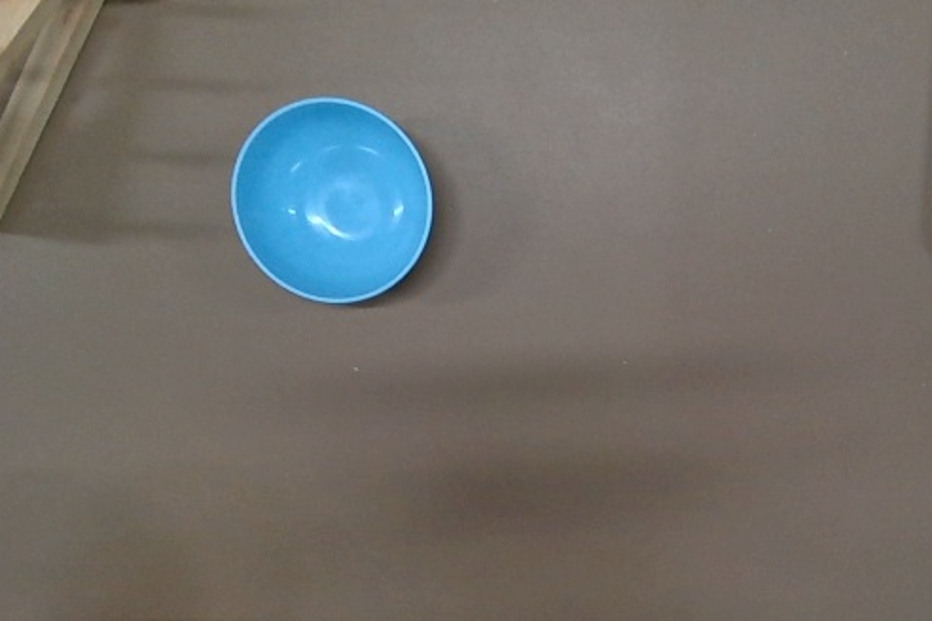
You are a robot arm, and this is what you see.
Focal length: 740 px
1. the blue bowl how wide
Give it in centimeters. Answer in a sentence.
Width-wise, the blue bowl comes in at 13.0 cm.
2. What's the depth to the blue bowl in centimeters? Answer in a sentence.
The distance from the camera to the blue bowl comes out to 51.8 cm.
